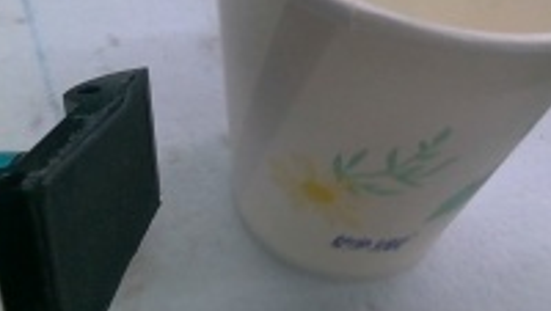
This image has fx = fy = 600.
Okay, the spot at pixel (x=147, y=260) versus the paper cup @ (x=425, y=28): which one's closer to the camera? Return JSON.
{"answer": "paper cup @ (x=425, y=28)"}
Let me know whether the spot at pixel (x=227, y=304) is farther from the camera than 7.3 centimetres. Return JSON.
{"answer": true}
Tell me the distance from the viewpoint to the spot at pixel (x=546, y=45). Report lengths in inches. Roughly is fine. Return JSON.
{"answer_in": 3}
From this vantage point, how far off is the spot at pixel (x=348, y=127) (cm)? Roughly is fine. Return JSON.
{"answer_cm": 9}
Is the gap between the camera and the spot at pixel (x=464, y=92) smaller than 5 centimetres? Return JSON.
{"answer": false}
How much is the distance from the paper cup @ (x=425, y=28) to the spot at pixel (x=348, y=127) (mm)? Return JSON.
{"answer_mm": 24}
